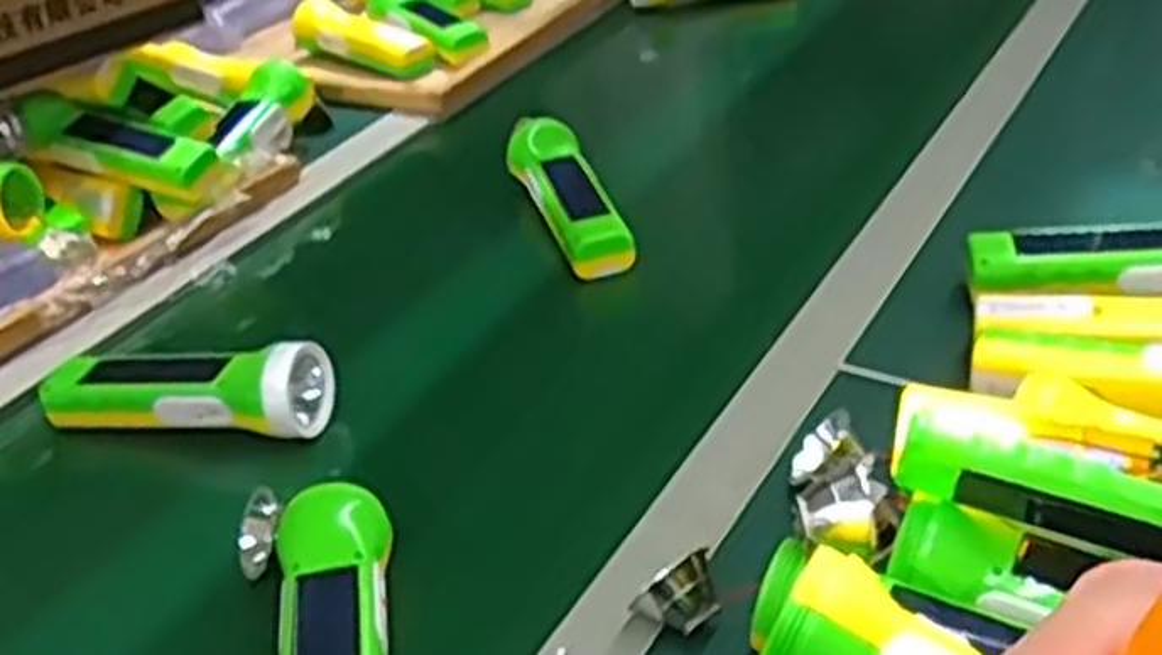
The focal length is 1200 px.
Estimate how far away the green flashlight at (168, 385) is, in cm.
68.6
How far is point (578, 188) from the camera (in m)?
0.830
